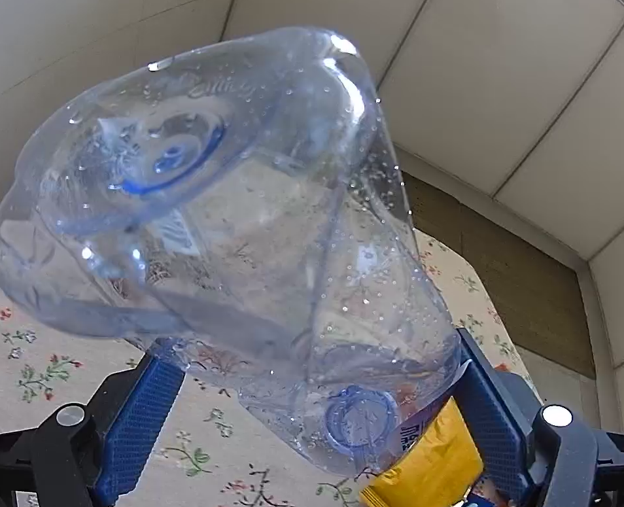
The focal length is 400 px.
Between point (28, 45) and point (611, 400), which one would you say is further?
point (611, 400)

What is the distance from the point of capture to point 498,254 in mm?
972

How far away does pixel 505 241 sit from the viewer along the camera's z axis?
3.358 feet

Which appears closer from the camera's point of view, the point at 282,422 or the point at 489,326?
the point at 282,422

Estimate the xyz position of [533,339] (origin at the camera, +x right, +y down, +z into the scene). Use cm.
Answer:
(51.7, 20.7, 83.4)

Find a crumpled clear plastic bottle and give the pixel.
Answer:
(212, 223)

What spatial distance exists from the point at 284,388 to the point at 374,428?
1.03 inches

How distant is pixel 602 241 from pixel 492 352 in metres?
0.850

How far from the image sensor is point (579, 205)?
0.899 metres

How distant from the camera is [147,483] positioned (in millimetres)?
225

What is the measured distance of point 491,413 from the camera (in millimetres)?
83

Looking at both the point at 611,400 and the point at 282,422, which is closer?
the point at 282,422

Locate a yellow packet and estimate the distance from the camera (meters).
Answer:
(422, 479), 0.260 meters

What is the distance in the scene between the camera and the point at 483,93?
2.599ft

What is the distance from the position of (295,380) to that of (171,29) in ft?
2.361

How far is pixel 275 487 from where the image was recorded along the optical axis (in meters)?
0.256

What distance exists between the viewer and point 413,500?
24.8cm

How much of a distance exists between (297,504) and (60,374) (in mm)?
195

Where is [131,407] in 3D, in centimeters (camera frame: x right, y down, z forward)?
(-4.0, 3.4, 7.8)
